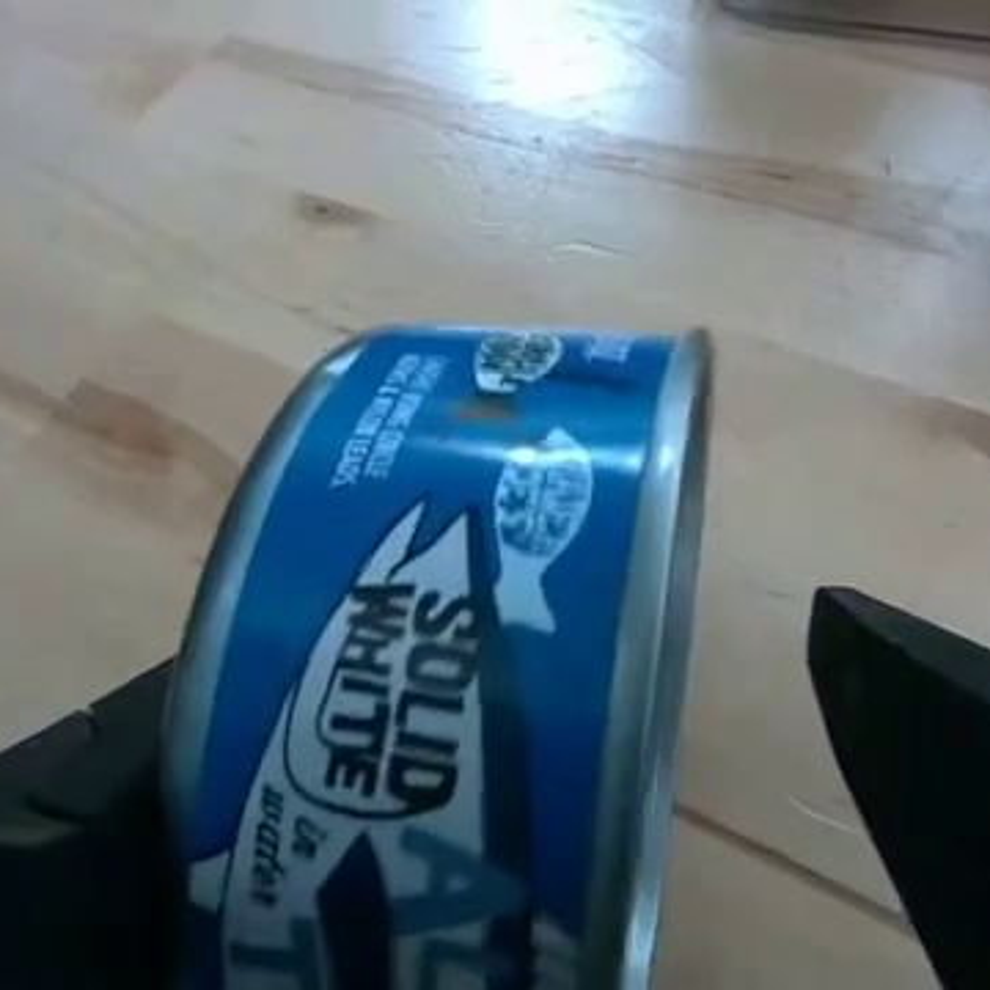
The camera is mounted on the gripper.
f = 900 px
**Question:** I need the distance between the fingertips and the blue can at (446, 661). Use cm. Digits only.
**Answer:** 5

